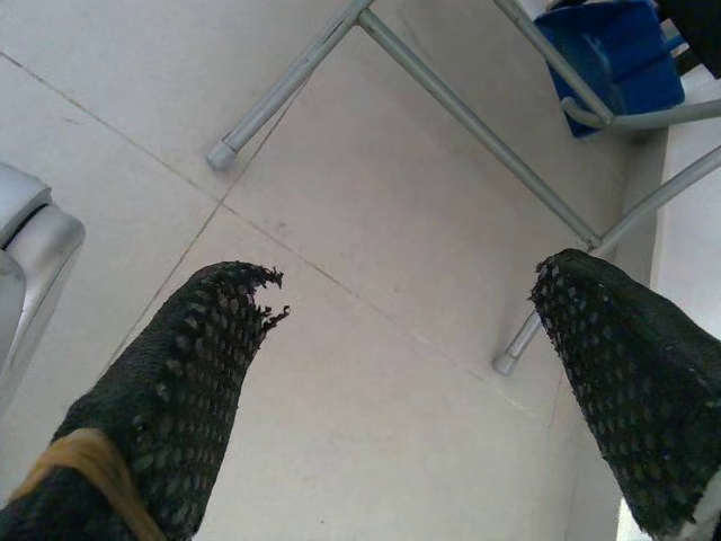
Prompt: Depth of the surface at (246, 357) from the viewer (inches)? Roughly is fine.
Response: ~4 in.

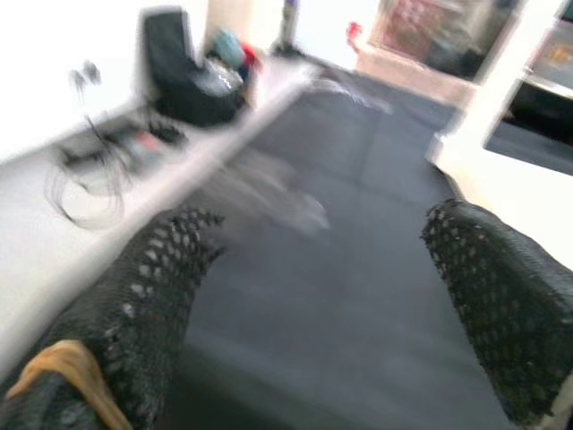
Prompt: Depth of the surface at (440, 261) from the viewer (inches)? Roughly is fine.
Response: ~4 in.

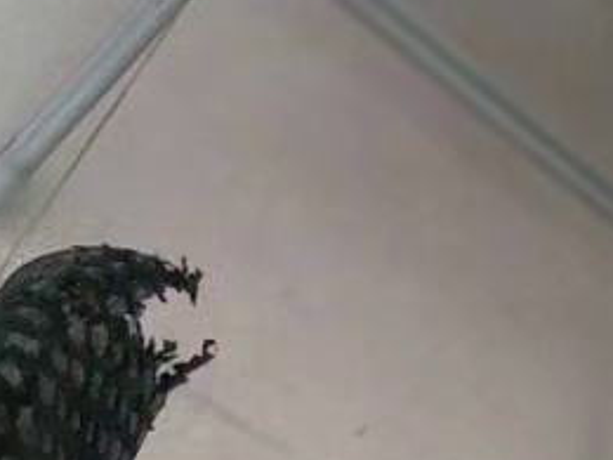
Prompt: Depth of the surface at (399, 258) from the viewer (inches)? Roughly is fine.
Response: ~32 in.

